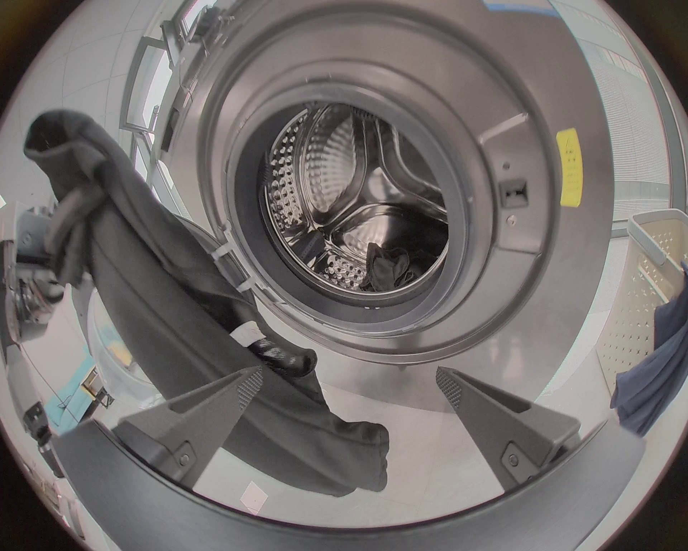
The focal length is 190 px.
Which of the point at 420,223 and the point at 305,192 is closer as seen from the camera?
the point at 420,223

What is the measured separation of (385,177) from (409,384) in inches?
17.55

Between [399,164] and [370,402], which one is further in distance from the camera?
[370,402]

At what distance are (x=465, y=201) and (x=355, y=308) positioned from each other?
243mm

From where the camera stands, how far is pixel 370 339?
0.307 m

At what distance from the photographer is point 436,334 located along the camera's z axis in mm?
227

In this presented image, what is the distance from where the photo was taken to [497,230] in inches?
4.90

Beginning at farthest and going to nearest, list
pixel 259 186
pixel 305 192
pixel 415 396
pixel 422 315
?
pixel 305 192
pixel 415 396
pixel 259 186
pixel 422 315

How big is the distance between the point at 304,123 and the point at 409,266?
1.366ft

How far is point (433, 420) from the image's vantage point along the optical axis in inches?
13.27

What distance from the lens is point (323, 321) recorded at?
12.07 inches

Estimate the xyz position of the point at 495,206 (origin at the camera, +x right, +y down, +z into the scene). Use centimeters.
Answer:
(11.8, -5.4, 11.5)

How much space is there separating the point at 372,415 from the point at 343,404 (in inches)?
3.64

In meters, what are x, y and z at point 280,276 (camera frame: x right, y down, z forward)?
(-0.114, 0.004, 0.323)

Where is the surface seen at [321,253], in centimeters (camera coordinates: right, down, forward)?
(-7.0, -6.4, 56.7)

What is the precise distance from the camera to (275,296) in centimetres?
35.4

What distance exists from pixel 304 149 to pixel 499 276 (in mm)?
510

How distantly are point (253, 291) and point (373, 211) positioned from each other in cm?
34.0

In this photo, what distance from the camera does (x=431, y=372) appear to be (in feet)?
0.897

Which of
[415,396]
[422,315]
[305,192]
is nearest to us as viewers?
[422,315]

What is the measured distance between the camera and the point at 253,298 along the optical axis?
34.1 centimetres

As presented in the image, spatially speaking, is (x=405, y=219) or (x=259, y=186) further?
(x=405, y=219)

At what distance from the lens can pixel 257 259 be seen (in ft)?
0.965
